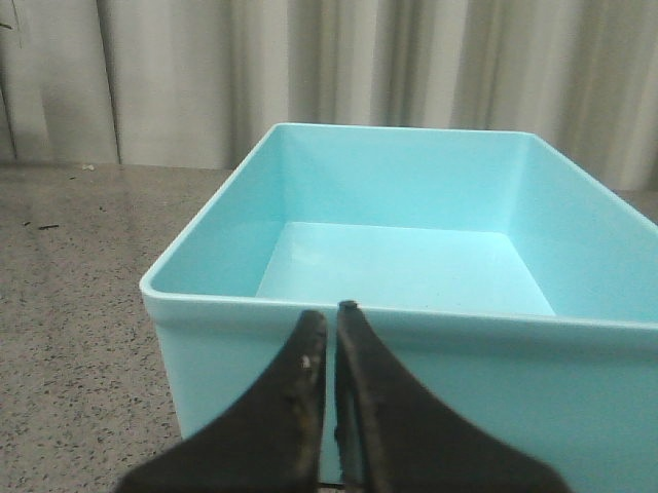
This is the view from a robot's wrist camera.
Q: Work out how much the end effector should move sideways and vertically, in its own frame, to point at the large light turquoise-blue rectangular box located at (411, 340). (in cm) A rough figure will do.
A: It's 3 centimetres right and 3 centimetres down.
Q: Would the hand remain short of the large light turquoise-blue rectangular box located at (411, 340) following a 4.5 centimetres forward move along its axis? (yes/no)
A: Yes
